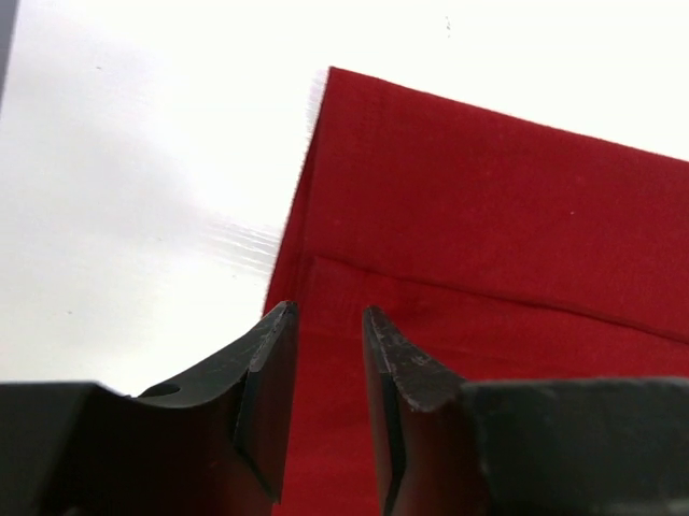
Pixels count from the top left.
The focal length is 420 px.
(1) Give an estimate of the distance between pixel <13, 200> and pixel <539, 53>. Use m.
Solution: It's about 0.255 meters.
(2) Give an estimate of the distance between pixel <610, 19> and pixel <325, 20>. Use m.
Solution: It's about 0.128 meters.
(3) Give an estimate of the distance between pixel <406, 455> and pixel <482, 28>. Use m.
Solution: It's about 0.194 meters.
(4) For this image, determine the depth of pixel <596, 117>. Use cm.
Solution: 19.4 centimeters, roughly.
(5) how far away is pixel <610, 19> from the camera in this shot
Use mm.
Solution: Around 187 millimeters.
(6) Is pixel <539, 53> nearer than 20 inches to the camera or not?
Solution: yep
